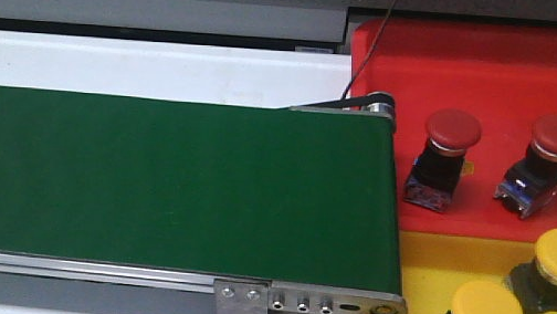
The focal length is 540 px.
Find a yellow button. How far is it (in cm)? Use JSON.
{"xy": [485, 311], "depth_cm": 29.4}
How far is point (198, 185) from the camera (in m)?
0.363
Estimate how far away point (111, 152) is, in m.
0.382
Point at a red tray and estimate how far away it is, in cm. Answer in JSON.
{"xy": [511, 75], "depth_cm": 52.3}
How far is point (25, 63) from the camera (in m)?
0.558
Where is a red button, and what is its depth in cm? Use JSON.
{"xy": [454, 128], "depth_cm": 37.7}
